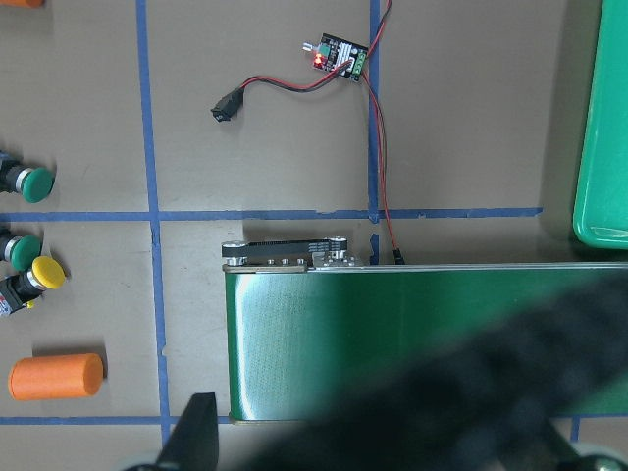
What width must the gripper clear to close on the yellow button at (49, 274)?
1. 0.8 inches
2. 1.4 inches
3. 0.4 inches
2
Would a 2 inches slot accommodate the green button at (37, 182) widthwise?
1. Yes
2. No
1
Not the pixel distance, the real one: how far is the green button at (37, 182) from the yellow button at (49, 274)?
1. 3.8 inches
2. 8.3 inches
1
